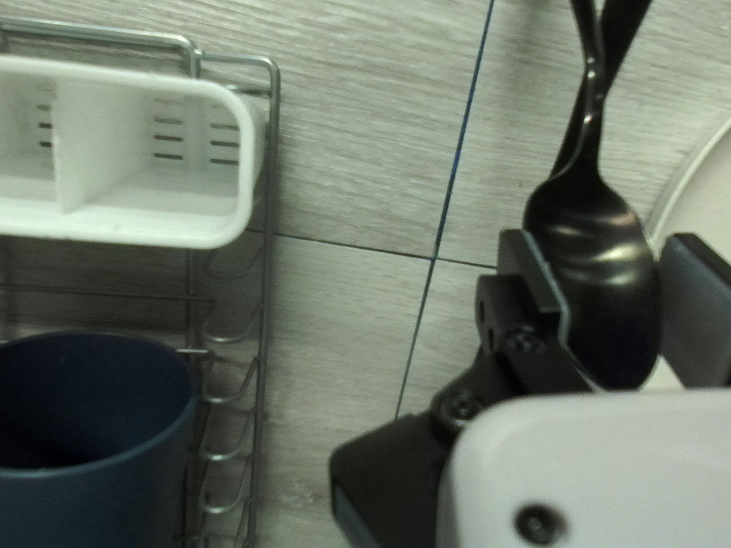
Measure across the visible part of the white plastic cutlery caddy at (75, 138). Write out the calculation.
True size ~ 4.4 cm
Edges: (68, 238), (81, 64)
Size in the image = sqrt((81 - 68)**2 + (238 - 64)**2) = 174 px
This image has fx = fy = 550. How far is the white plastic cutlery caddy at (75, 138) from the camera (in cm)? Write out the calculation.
Depth = focal length * true size / size in the image = 550 * 4.4 / 174 = 13.9 cm
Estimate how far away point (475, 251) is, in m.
0.267
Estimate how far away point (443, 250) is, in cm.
26.6
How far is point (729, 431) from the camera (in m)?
0.078
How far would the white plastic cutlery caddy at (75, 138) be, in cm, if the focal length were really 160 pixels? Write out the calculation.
Depth = focal length * true size / size in the image = 160 * 4.4 / 174 = 4.0 cm
